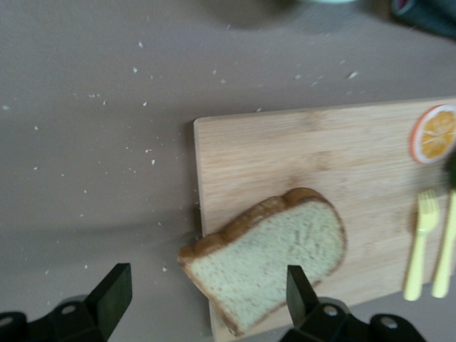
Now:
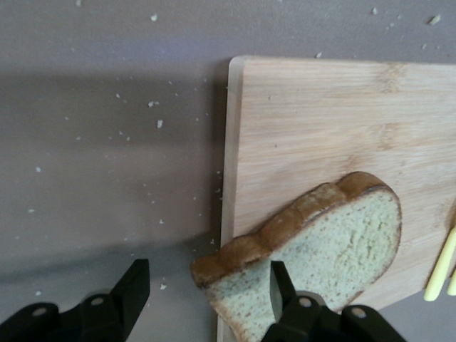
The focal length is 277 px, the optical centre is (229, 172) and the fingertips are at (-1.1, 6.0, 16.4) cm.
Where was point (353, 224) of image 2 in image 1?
[295, 226]
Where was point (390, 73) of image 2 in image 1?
[312, 118]
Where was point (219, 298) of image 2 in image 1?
[194, 274]
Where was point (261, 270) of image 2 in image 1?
[223, 256]
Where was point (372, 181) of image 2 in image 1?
[307, 194]
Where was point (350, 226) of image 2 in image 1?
[293, 228]
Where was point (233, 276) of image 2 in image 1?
[202, 259]
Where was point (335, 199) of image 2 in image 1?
[274, 207]
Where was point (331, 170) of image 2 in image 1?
[277, 187]
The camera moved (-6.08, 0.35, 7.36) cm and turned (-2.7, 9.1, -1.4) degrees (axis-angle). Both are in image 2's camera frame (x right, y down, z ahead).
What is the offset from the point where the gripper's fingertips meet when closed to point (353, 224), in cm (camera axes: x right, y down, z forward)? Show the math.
In image 1: (295, 226)
Lens distortion: small
Corrected for the turn = (295, 226) rotated by (2.7, -9.1, 1.4) degrees = (248, 212)
Disparity in x = 248 − 353 = -105 px
Pixels from centre = 248 − 229 = 19 px
Depth = (focal length × move right − pixels from centre × move ahead) ÷ disparity = (277 × (-6.08) − 19 × 7.36) ÷ (-105) = (-1684.16 − 139.84) ÷ (-105) = -1824 ÷ (-105) = 17.4 cm
Right of the camera = (x − centre x) × depth ÷ focal length = (353 − 229) × 17.4 ÷ 277 = 7.8 cm
Down from the camera = (y − centre y) × depth ÷ focal length = (224 − 172) × 17.4 ÷ 277 = 3.3 cm
Offset = (right, down, depth) − fingertips = (7.8, 3.3, 17.4) − (-1.1, 6.0, 16.4) = (8.9, -2.7, 1.0) cm
Would closing now pinch that exact spot? no
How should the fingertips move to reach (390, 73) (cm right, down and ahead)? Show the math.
In image 1: (312, 118)
Lens distortion: small
Corrected for the turn = (312, 118) rotated by (2.7, -9.1, 1.4) degrees = (268, 108)
Disparity in x = 268 − 390 = -122 px
Pixels from centre = 268 − 229 = 39 px
Depth = (focal length × move right − pixels from centre × move ahead) ÷ disparity = (277 × (-6.08) − 39 × 7.36) ÷ (-122) = (-1684.16 − 287.04) ÷ (-122) = -1971.2 ÷ (-122) = 16.2 cm
Right of the camera ≈ 9.6 cm
Down from the camera ≈ -5.8 cm
Offset = (right, down, depth) − fingertips = (9.6, -5.8, 16.2) − (-1.1, 6.0, 16.4) = (10.7, -11.8, -0.2) cm
Would closing now pinch that exact spot? no
